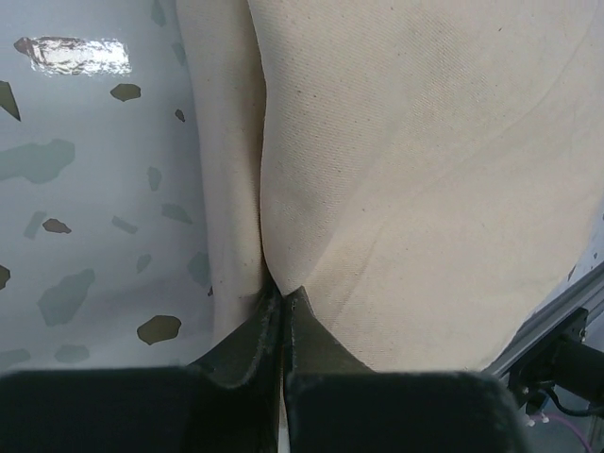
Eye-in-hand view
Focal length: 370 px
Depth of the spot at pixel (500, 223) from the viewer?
The depth is 0.236m.

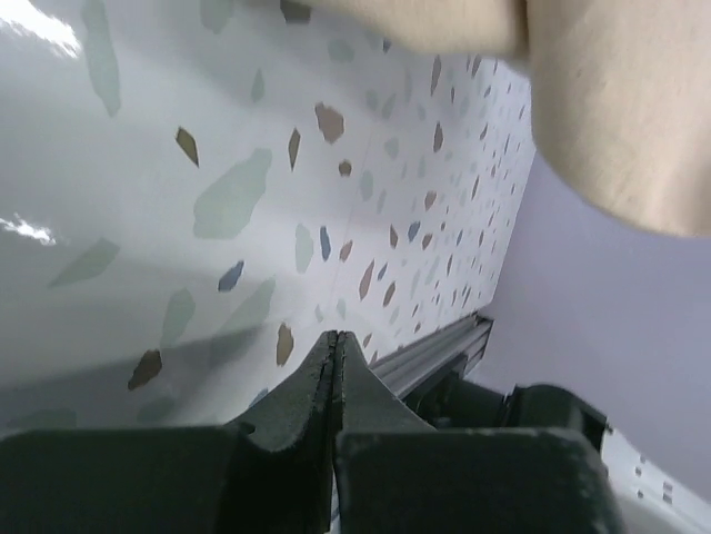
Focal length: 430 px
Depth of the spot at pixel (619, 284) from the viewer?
The depth is 0.642m.

